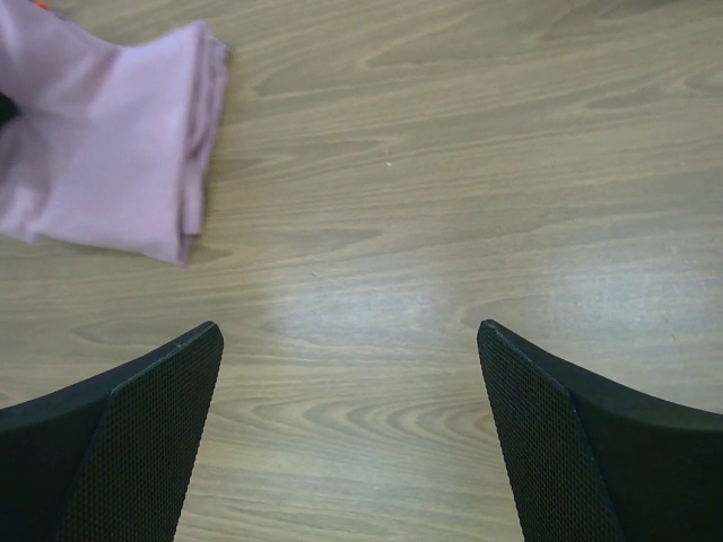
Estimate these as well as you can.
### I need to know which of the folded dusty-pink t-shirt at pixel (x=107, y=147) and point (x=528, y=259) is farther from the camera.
The folded dusty-pink t-shirt at pixel (x=107, y=147), I'd say.

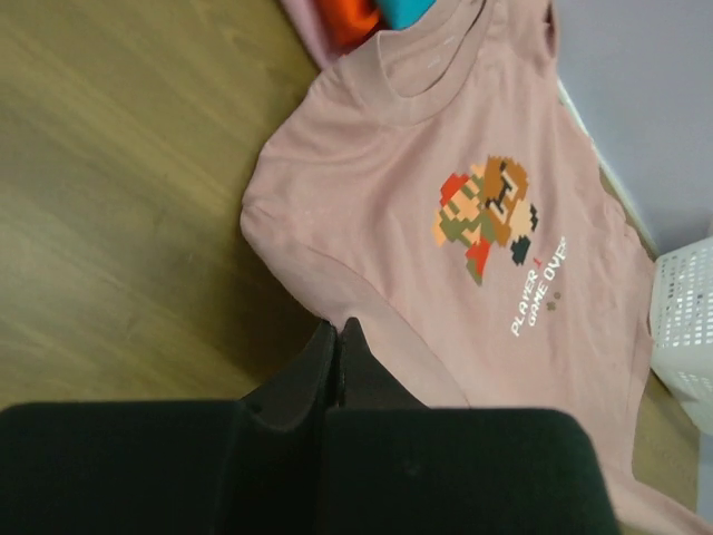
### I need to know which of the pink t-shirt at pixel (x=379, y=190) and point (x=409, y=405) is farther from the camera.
The pink t-shirt at pixel (x=379, y=190), I'd say.

